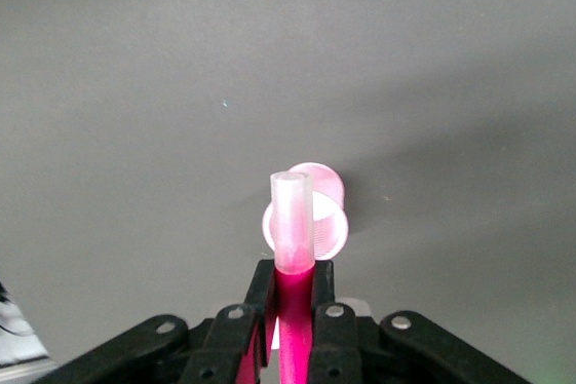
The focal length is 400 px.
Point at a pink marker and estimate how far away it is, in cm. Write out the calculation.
Position in the image: (292, 217)
Edge pixels: (276, 282), (311, 281)
Apparent size = sqrt((311 - 276)^2 + (282 - 281)^2) = 35 px
True size: about 1.3 cm
Distance = focal length * true size / apparent size = 400 * 1.3 / 35 = 14.9 cm
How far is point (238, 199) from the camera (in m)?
0.532
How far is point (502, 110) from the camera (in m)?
0.474
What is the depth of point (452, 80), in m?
0.467
